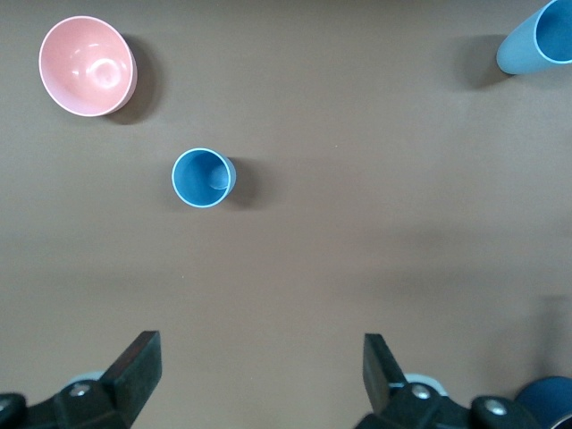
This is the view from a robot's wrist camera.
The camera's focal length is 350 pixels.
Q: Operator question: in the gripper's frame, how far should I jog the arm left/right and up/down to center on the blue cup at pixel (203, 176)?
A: 12.1 centimeters to the left; 7.7 centimeters up
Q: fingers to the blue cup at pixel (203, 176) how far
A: 42.6 centimeters
